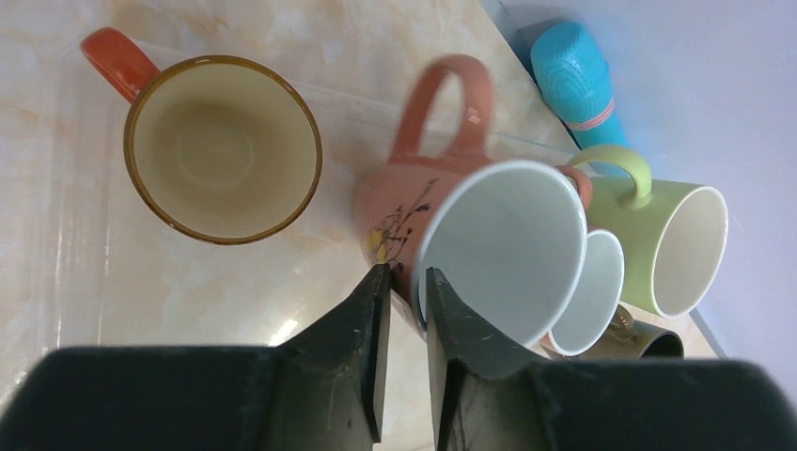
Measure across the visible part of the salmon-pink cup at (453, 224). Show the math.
Actual size ≈ 6.4 cm
Opposite edges: (393, 270), (537, 162)
Size in the image = √((537 − 393)² + (270 − 162)²) = 180 px
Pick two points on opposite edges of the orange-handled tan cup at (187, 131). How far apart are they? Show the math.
Actual size ≈ 5.9 cm
Opposite edges: (125, 155), (294, 90)
Size in the image = √((294 − 125)² + (155 − 90)²) = 181 px
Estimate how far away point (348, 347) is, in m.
0.077
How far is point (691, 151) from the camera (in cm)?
30.1
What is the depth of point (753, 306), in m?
0.437
